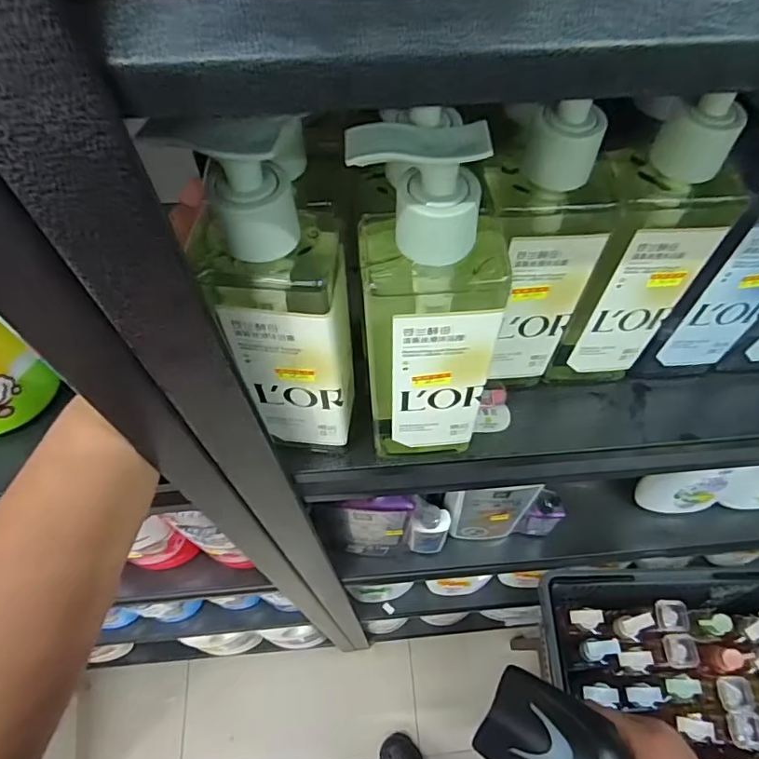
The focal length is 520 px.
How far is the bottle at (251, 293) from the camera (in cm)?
27.3
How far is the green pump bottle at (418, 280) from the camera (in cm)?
28.3
